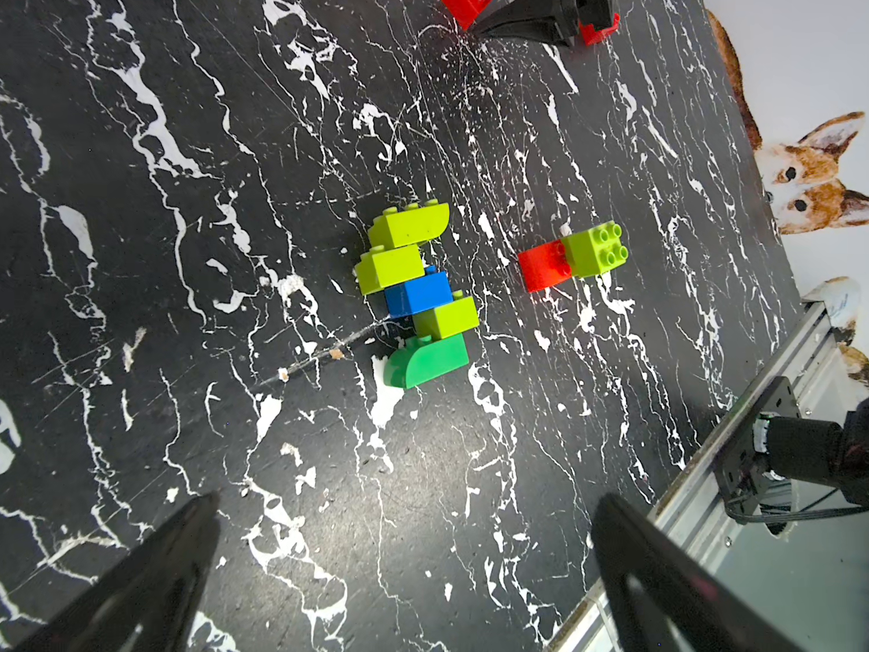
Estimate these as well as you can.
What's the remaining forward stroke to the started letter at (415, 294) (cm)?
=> approx. 14.5 cm
